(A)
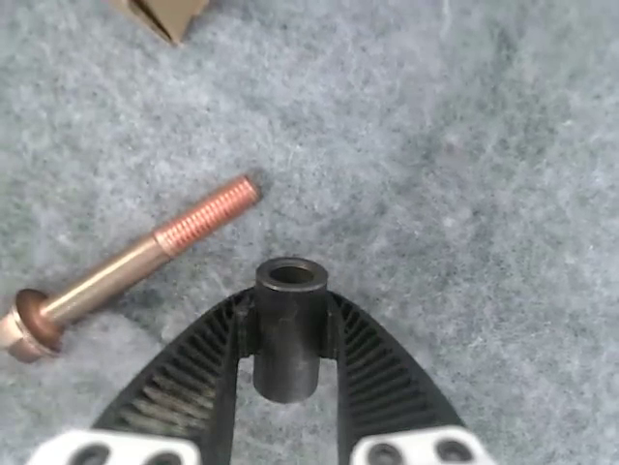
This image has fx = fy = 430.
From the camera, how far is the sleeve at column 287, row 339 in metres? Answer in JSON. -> {"estimate_m": 0.110}
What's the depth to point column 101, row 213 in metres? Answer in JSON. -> {"estimate_m": 0.123}
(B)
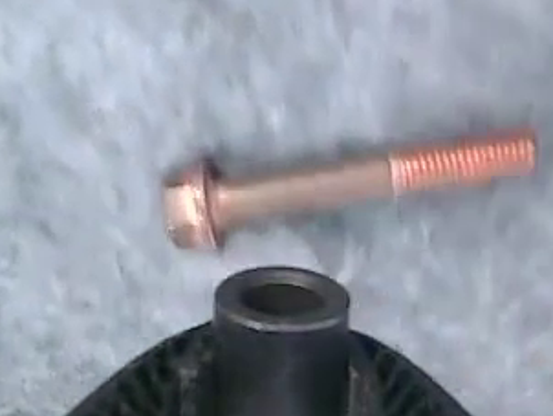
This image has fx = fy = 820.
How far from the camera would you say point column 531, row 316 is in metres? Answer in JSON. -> {"estimate_m": 0.177}
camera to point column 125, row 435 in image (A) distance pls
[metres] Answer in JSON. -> {"estimate_m": 0.075}
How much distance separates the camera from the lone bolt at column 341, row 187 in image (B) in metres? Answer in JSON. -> {"estimate_m": 0.166}
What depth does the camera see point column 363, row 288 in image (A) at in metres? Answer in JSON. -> {"estimate_m": 0.133}
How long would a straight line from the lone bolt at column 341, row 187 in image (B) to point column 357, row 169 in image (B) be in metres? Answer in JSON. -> {"estimate_m": 0.005}
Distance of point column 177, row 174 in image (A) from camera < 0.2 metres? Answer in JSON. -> {"estimate": true}
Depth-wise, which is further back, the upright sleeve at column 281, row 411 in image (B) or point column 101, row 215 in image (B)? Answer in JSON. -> {"estimate": "point column 101, row 215 in image (B)"}
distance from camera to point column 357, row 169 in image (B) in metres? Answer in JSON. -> {"estimate_m": 0.165}
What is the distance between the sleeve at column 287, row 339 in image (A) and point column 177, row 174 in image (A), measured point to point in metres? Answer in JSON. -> {"estimate_m": 0.056}
